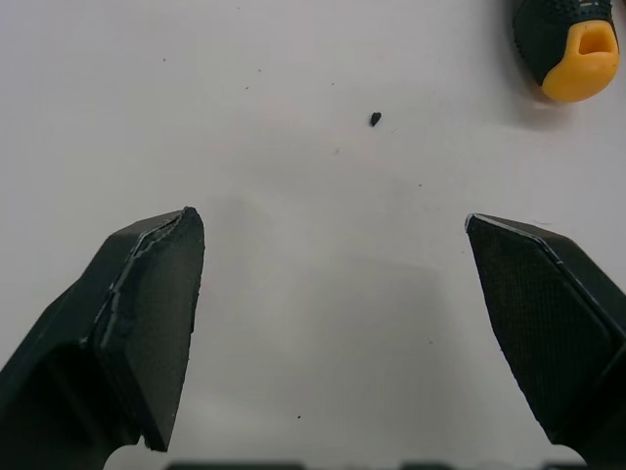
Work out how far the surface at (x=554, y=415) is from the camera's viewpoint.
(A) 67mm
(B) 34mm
(A)
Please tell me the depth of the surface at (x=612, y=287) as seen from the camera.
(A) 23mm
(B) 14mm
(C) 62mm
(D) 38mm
(C)
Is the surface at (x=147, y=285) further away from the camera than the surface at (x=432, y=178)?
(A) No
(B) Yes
(A)
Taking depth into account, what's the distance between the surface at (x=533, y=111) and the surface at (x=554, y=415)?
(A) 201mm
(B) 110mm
(B)
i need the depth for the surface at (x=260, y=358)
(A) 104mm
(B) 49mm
(A)
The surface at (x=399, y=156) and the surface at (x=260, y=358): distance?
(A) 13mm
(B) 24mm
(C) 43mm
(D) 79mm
(D)
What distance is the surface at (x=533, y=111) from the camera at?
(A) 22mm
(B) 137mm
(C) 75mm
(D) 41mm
(B)
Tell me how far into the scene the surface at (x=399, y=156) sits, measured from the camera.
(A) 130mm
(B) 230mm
(A)
